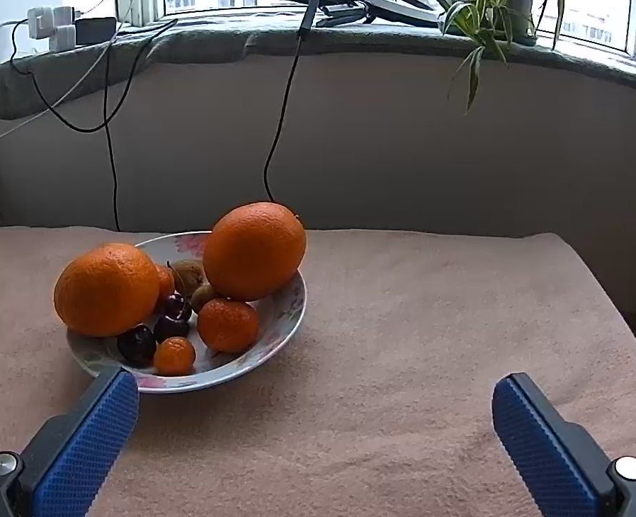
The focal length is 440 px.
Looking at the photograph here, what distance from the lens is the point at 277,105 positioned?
1.647 ft

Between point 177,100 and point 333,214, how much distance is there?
0.251 m

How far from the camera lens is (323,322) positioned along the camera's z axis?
0.325m

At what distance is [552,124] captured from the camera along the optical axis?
1.649ft

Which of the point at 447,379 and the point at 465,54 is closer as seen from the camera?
the point at 447,379

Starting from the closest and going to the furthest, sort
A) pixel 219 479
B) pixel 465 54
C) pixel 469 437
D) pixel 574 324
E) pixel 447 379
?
pixel 219 479, pixel 469 437, pixel 447 379, pixel 574 324, pixel 465 54

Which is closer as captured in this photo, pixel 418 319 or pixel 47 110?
pixel 418 319

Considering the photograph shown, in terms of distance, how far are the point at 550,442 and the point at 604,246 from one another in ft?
2.227

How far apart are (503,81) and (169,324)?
0.468m

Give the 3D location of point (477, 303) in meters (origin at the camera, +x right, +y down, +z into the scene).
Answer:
(0.131, 0.037, 0.342)

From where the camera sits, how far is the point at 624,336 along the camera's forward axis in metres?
0.292

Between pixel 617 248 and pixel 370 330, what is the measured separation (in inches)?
21.65

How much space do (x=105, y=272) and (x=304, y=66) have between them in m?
0.352

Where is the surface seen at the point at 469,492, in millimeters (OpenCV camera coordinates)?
(81, 125, 199)

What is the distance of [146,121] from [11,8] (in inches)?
15.88

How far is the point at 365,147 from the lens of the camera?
0.527m

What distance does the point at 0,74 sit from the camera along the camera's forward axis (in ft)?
1.549

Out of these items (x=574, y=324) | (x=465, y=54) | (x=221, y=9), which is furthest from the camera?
(x=221, y=9)

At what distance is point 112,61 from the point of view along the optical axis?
1.550 feet

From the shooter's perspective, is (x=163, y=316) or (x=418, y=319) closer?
(x=163, y=316)

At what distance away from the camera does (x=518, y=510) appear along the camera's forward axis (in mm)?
187

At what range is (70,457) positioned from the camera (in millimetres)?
70

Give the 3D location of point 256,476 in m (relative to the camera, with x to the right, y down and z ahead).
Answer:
(-0.033, 0.118, 0.214)
